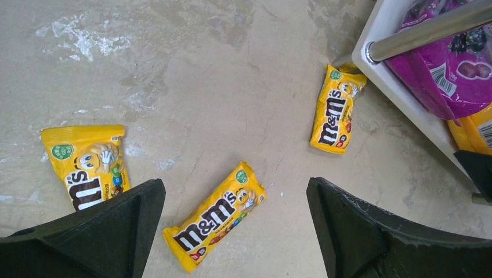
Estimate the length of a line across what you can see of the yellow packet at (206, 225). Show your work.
Actual size: about 12.0 cm
Edges: (174, 254), (257, 181)
Size in pixels = sqrt((257 - 174)^2 + (254 - 181)^2) = 111 px
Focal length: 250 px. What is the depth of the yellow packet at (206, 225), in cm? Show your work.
Depth = focal length * actual size / size in pixels = 250 * 12.0 / 111 = 27.0 cm
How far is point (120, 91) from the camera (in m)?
0.257
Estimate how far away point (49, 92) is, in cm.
23.2
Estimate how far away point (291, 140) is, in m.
0.344
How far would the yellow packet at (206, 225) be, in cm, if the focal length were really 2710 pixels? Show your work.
Depth = focal length * actual size / size in pixels = 2710 * 12.0 / 111 = 293.0 cm
